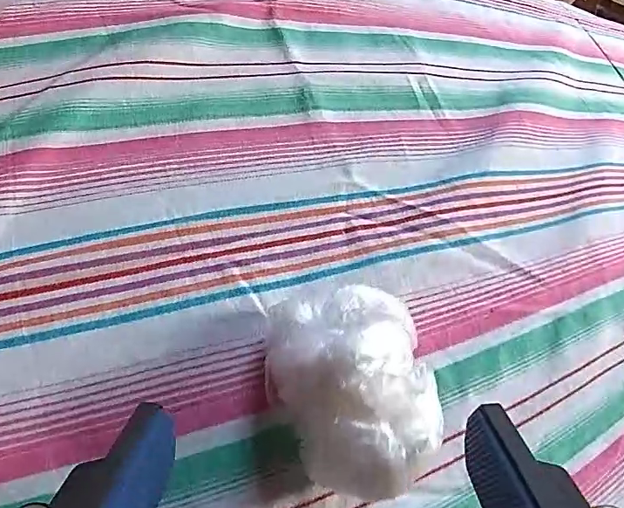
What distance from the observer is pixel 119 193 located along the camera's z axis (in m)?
0.181

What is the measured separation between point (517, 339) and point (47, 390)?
179 mm

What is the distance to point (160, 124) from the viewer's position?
0.201 m

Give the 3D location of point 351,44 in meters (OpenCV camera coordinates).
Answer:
(0.021, -0.112, 0.271)

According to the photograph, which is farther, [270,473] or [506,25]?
[506,25]

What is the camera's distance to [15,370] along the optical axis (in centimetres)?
13.9

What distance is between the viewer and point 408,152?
24.4 centimetres

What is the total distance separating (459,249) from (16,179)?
17.8cm

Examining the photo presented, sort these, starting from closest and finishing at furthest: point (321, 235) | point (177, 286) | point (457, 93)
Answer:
point (177, 286)
point (321, 235)
point (457, 93)

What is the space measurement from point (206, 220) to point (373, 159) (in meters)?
0.085

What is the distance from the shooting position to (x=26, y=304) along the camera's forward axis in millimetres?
150

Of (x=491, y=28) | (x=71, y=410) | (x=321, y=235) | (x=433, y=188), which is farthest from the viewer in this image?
(x=491, y=28)

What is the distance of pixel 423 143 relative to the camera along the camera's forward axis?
0.825 ft

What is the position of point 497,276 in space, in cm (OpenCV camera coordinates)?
(8.1, 1.0, 22.6)

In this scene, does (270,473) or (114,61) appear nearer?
(270,473)

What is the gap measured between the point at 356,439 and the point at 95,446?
7.4 cm

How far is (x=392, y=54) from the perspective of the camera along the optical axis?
279 millimetres

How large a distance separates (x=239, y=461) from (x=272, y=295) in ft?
0.190

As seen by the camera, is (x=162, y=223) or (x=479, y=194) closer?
(x=162, y=223)

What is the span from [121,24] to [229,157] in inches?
3.55

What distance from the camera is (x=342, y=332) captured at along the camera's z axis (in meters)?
0.151

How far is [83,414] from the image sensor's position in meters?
0.141

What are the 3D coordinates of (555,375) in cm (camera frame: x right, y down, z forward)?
(10.4, 5.2, 20.9)
